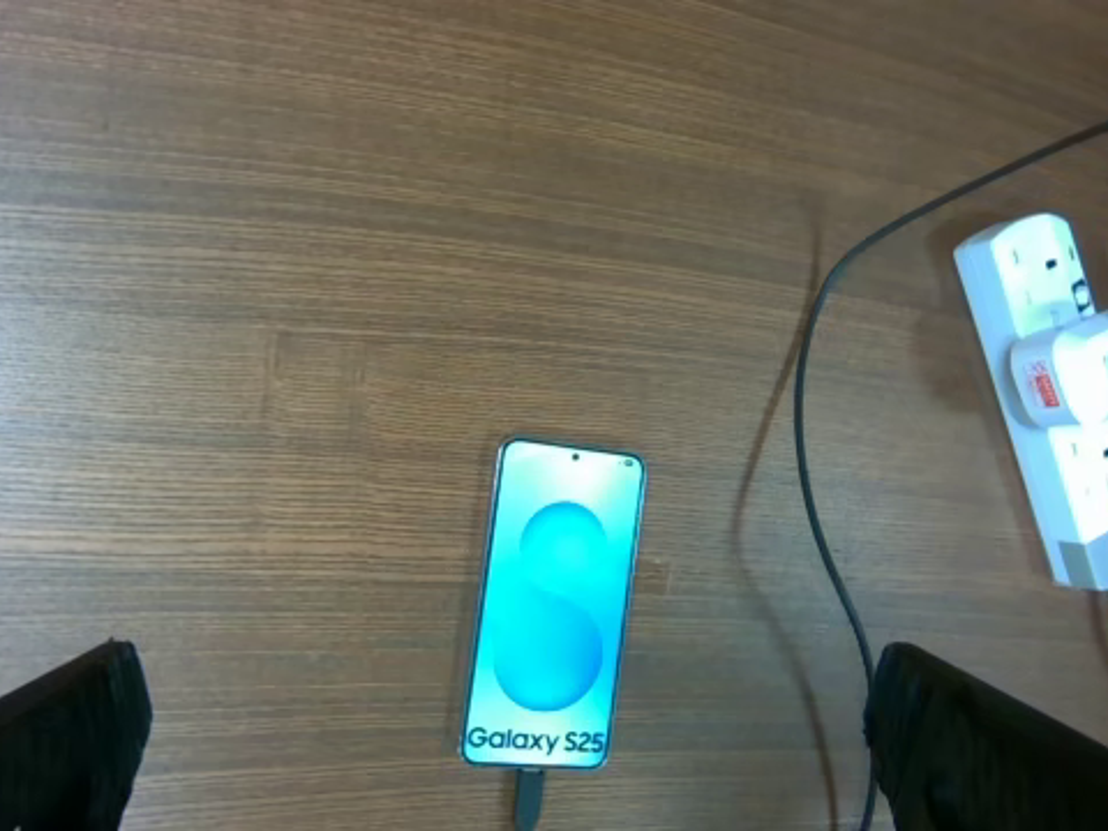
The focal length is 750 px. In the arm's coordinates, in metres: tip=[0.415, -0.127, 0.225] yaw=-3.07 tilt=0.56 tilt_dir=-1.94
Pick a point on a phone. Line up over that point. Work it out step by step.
Phone: pixel (569, 488)
Going straight down, the gripper lands at: (371, 516)
Offset right in the image ≈ 0.088 m
Offset up in the image ≈ 0.012 m
Image right, in the arm's axes = (cos(yaw), sin(yaw)) = (cos(-3.07), sin(-3.07)) = (-0.997, -0.072)
Image up, in the arm's axes = (-sin(yaw), cos(yaw)) = (0.072, -0.997)
Move = offset right * image right + offset up * image up = 0.088 * (-0.997, -0.072) + 0.012 * (0.072, -0.997) = (-0.087, -0.018) m
Target = tip + move = (0.415, -0.127) + (-0.087, -0.018) = (0.328, -0.145) m
Distance to move = sqrt((-0.087)^2 + (-0.018)^2) = 0.089 m
Lined up before moving (within 0.02 m)? 0.089 >= 0.02, so no
